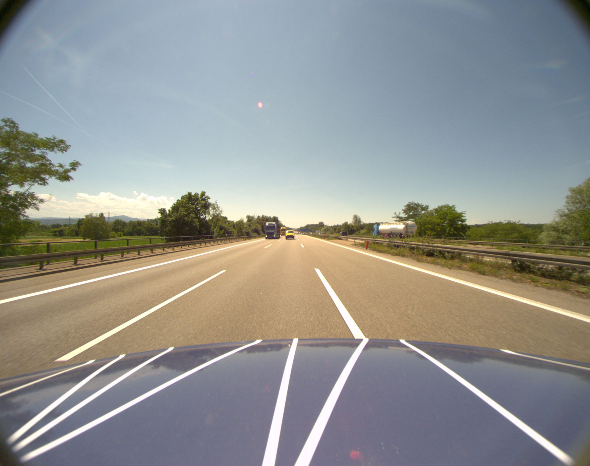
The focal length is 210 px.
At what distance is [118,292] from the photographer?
19.8 ft

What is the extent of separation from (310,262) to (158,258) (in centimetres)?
1021

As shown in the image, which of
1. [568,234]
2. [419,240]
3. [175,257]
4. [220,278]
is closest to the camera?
[220,278]

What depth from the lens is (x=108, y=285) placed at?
271 inches

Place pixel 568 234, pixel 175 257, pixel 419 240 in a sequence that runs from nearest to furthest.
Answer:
pixel 419 240 → pixel 175 257 → pixel 568 234

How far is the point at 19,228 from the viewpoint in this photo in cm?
1105

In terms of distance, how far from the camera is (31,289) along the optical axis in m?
6.43

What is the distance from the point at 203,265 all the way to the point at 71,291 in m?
4.98

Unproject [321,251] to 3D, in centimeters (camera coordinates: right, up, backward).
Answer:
(198, -126, -1597)

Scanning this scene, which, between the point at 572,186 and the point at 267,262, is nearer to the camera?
the point at 267,262

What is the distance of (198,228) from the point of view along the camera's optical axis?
38860 millimetres

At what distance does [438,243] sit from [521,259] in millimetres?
4611

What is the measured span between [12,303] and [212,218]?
45.3 meters

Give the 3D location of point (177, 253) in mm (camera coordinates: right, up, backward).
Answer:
(-9431, -1481, -16533)

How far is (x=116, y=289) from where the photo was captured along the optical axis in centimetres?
623

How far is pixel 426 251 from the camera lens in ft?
38.2

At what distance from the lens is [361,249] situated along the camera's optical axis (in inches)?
691

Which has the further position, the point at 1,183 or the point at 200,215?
the point at 200,215

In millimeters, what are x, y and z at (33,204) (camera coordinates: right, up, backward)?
(-13296, 1573, -10498)

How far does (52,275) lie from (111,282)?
3.33m

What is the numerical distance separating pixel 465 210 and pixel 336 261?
48996mm

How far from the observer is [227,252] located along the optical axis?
56.0 feet

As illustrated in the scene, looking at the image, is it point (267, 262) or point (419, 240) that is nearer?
point (267, 262)
